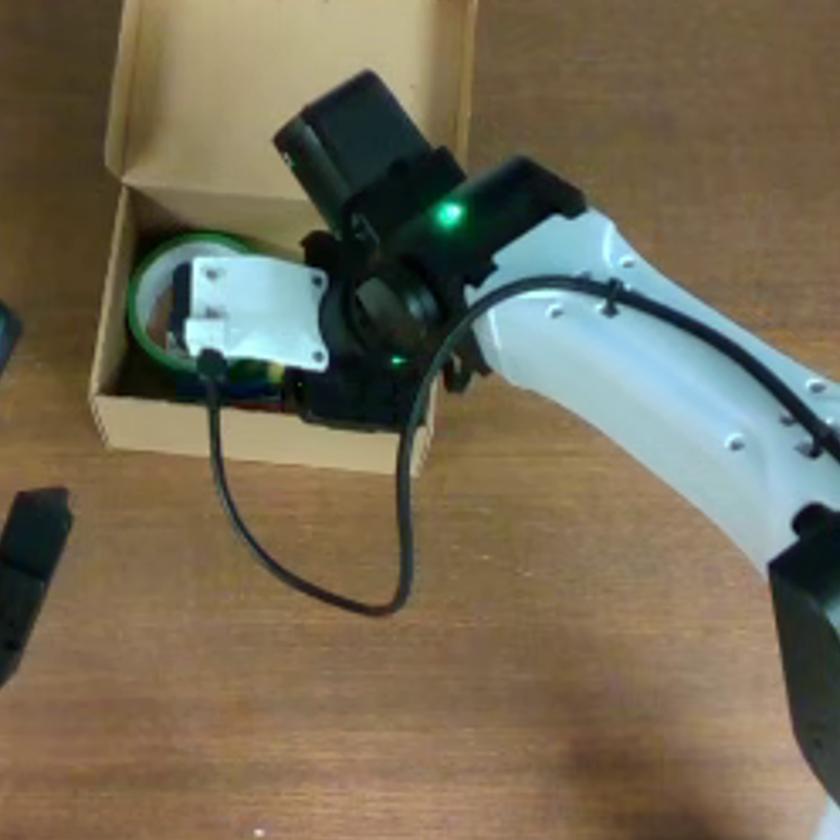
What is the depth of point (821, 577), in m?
0.45
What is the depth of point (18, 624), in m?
0.52
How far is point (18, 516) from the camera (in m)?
0.52
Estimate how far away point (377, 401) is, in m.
0.78
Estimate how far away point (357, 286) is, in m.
0.74
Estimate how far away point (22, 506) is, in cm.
51.6
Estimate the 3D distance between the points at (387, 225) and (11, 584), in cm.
24.6
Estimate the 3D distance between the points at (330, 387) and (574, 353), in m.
0.23
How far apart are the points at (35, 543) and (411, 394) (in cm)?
31.3
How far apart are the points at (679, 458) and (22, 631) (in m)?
0.23
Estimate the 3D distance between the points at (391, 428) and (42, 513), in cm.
29.8
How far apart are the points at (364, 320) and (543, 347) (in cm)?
16.3
